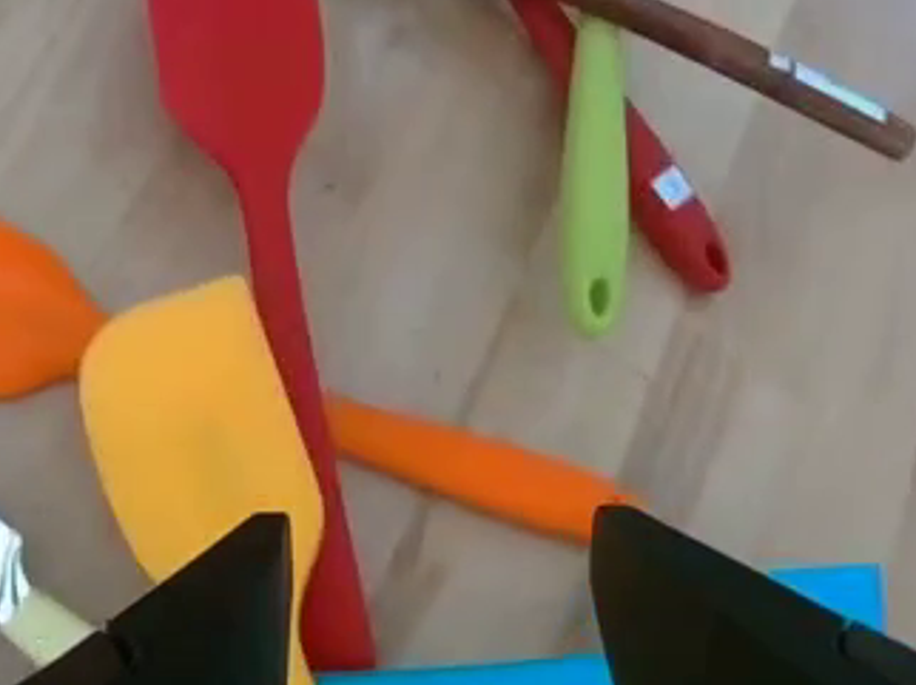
If the picture were rotated 90 degrees to the right, would the blue spatula located at [573, 669] sit below or above the yellow spatula located at [192, 473]? -> below
Which way, left or right, should the view swing so the shot moves off the yellow spatula located at [192, 473] and onto the green spoon located at [595, 69]? -> right
For a narrow frame that holds only half the photo, left or right, which half should go in so the red spatula located at [251, 157] is excluded? -> right
Which side of the red spatula located at [251, 157] needs a block so the green spoon located at [595, 69] can't slide sideways into it, right or left, from the camera's view? -> right
Moving sideways at a steady speed, the wooden-handled spoon located at [655, 29] would exit the picture quickest by heading which way, right or left? -> right
Printing this photo line by line beginning at the top, would the yellow spatula located at [192, 473] start printing later than the green spoon located at [595, 69]? -> yes
